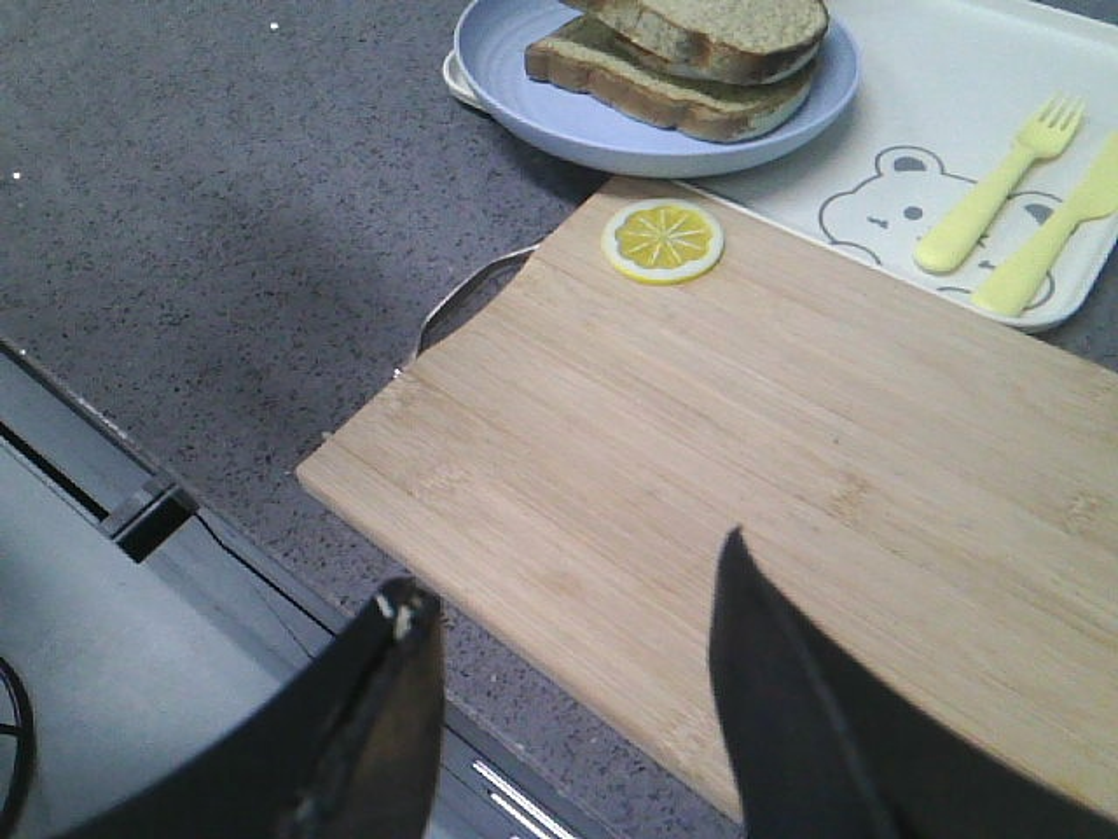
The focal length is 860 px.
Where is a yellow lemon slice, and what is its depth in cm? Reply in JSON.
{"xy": [657, 240], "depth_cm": 41.8}
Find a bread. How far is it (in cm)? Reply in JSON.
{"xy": [584, 60], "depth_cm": 47.8}
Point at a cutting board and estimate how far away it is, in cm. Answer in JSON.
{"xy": [910, 458], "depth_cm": 34.1}
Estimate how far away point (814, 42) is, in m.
0.45
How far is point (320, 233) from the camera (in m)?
0.46
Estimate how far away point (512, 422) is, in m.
0.36
